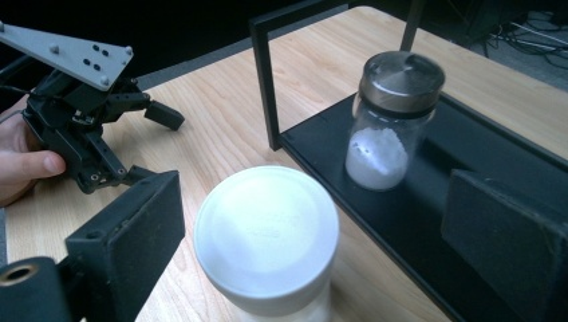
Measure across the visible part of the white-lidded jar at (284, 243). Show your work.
Actual span: about 5.3 cm
Endpoints: (193, 243), (338, 243)
Apparent span = 338 - 193 = 145 px
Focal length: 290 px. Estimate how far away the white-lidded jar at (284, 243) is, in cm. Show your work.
Depth = focal length * actual span / apparent span = 290 * 5.3 / 145 = 10.6 cm
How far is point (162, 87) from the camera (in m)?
0.40
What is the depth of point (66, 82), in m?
0.22
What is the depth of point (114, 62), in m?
0.24
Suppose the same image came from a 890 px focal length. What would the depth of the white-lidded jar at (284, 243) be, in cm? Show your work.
Depth = focal length * actual span / apparent span = 890 * 5.3 / 145 = 32.5 cm
